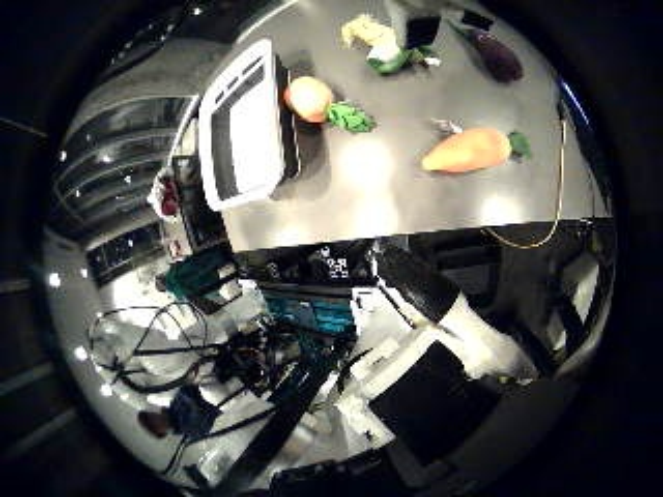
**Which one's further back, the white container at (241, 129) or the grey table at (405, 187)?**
The white container.

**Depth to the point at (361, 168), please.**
282mm.

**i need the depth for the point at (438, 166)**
186mm.

